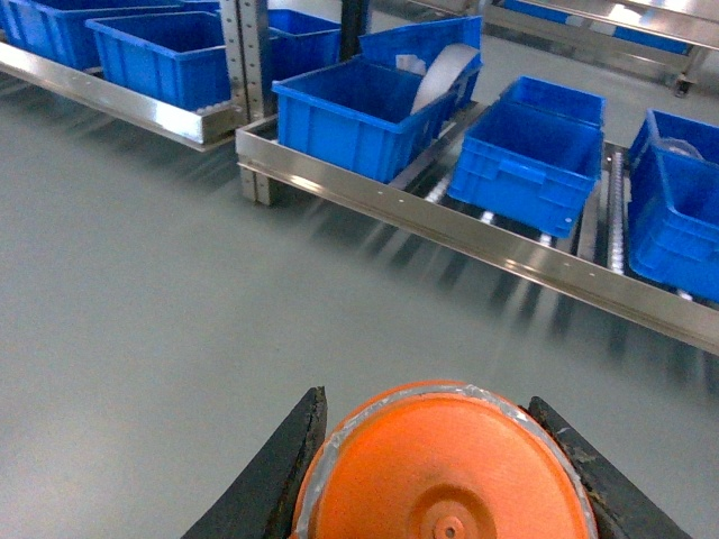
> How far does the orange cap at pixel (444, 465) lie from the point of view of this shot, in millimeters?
The camera is 67 mm from the orange cap at pixel (444, 465).
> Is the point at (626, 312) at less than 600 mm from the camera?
no
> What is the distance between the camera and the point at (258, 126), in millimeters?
The depth is 1286 mm.
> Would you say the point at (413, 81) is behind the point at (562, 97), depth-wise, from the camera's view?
no
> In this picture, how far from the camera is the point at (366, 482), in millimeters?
Estimated at 66 mm.
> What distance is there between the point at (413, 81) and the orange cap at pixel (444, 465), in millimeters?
About 1536 mm, straight-line.
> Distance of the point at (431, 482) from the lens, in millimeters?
It's about 66 mm away.
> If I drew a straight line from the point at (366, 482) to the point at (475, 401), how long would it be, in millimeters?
They're about 21 mm apart.
